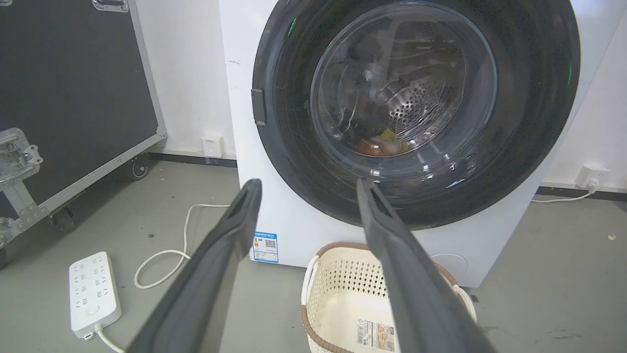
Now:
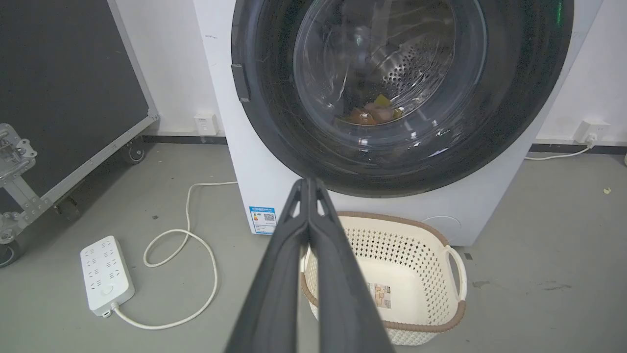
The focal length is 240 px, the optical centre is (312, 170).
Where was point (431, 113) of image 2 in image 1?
[443, 147]
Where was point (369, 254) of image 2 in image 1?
[372, 290]
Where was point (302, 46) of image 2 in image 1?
[320, 77]
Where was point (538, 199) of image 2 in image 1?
[543, 242]
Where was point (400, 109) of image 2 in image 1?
[411, 142]
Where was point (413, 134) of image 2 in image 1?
[425, 167]
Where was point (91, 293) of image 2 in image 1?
[75, 312]
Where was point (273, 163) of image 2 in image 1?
[280, 188]
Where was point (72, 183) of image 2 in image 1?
[72, 194]
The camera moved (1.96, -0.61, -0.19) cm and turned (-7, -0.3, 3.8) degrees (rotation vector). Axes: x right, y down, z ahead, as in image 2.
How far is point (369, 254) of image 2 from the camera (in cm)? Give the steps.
Same point in image 1: (372, 290)
Lens distortion: small
Corrected for the turn = (372, 290) rotated by (7, 0.3, -3.8) degrees = (377, 251)
Disparity in x = 377 − 369 = 8 px, too small to triangulate
Estimated depth ≈ 63.4 cm
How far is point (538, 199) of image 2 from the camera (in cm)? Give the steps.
Same point in image 1: (543, 242)
Lens distortion: too large to triangulate
Estimated depth ≈ 79.9 cm
